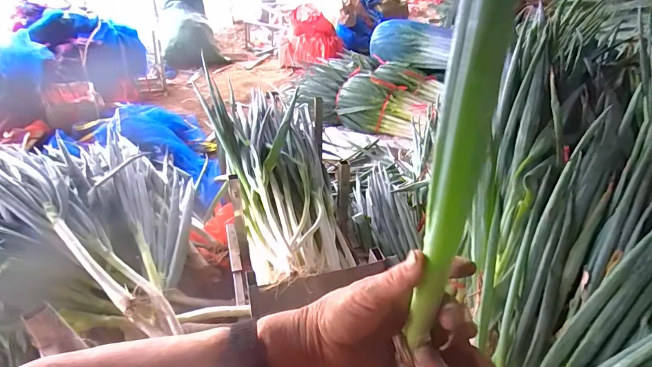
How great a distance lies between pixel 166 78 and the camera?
2465 millimetres

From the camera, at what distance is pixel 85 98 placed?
6.061 ft

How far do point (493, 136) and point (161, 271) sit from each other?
81.2cm

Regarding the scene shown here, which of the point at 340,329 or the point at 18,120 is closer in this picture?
the point at 340,329

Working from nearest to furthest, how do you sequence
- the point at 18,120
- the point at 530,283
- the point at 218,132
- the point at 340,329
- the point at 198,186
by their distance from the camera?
the point at 340,329 < the point at 530,283 < the point at 218,132 < the point at 198,186 < the point at 18,120

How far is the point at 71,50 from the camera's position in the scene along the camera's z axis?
2.10 m

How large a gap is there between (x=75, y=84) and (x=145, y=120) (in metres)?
0.51

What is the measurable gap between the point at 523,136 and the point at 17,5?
8.255 feet

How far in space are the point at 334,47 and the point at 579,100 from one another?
2.09 m

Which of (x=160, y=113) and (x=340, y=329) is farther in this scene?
(x=160, y=113)

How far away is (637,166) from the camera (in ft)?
2.22

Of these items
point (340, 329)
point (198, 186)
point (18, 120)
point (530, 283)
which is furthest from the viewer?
point (18, 120)

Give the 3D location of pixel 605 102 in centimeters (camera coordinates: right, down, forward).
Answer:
(53.9, -15.6, 74.8)

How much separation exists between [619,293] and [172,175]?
135.6cm

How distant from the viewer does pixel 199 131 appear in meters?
1.85

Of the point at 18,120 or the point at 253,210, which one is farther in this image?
the point at 18,120

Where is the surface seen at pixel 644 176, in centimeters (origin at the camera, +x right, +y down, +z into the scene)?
(54.8, -1.1, 66.9)

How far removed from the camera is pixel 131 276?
0.88 meters

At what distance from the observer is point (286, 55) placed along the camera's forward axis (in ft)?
8.28

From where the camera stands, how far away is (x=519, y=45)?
802 millimetres

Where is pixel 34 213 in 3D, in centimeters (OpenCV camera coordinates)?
(-72.4, 7.5, 96.6)

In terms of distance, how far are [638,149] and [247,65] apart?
2342 mm

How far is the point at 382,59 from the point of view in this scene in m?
2.20
